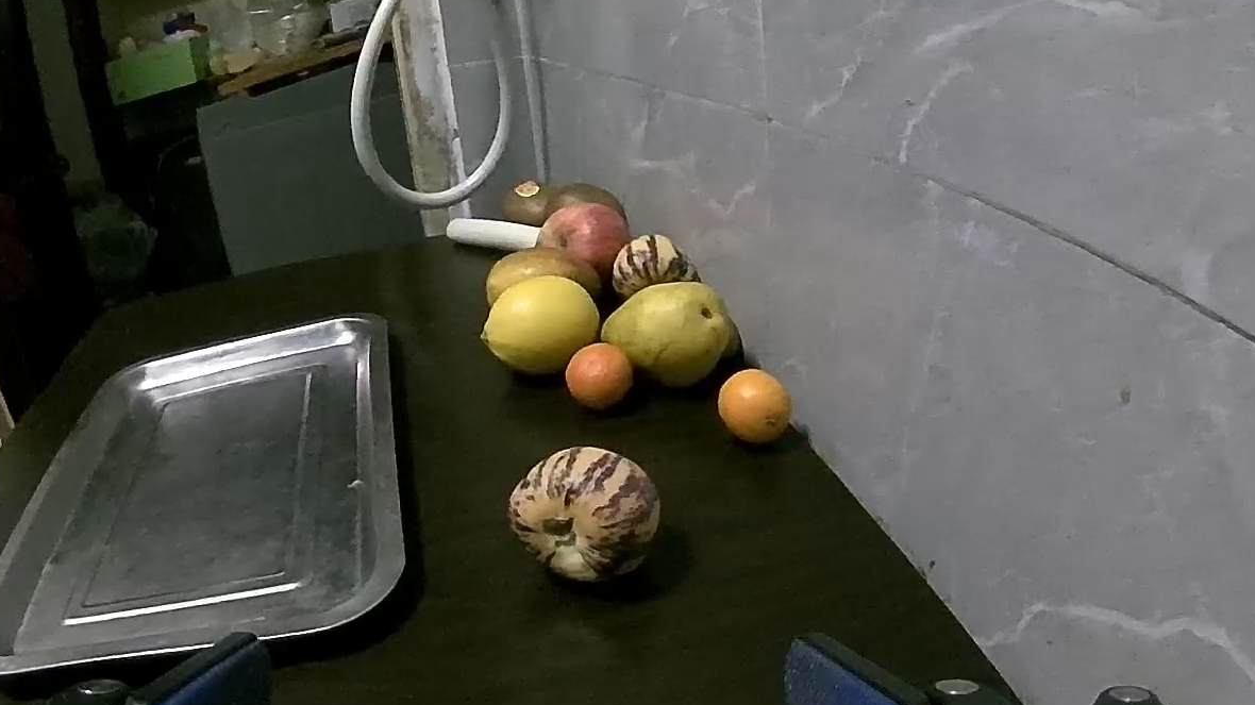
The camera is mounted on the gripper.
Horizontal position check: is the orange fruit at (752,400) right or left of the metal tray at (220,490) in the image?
right
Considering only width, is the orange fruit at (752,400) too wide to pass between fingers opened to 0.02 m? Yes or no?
yes
